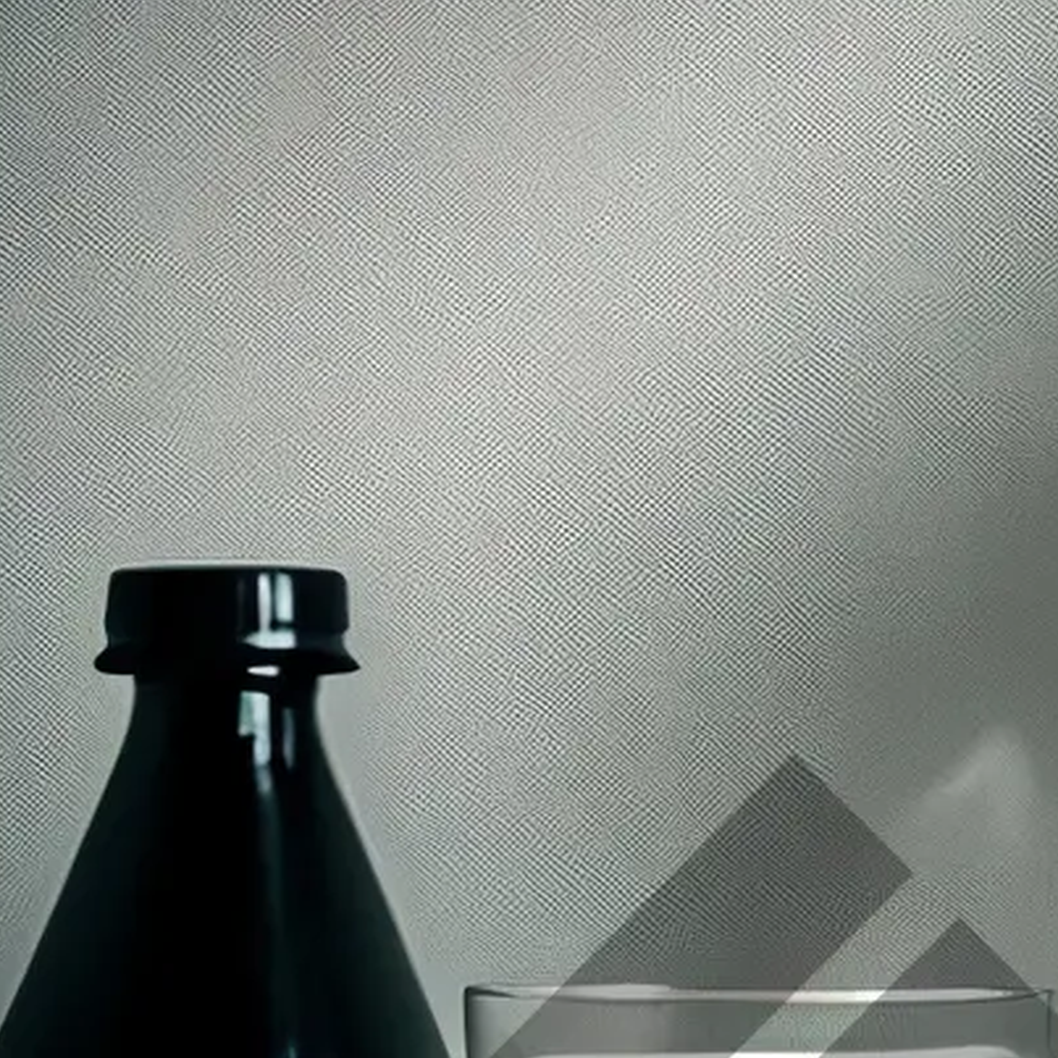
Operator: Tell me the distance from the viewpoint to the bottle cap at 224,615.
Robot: Close to 76.4 centimetres.
